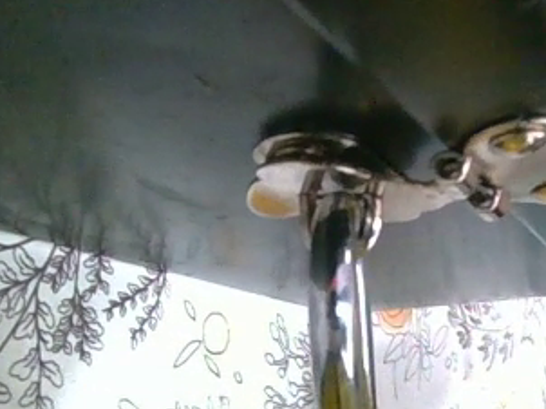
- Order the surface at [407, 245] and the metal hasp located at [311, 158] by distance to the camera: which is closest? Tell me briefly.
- The metal hasp located at [311, 158].
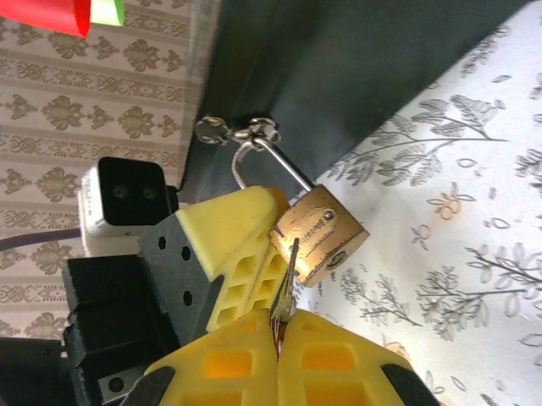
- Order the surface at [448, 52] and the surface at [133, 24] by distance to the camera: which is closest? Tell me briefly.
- The surface at [448, 52].
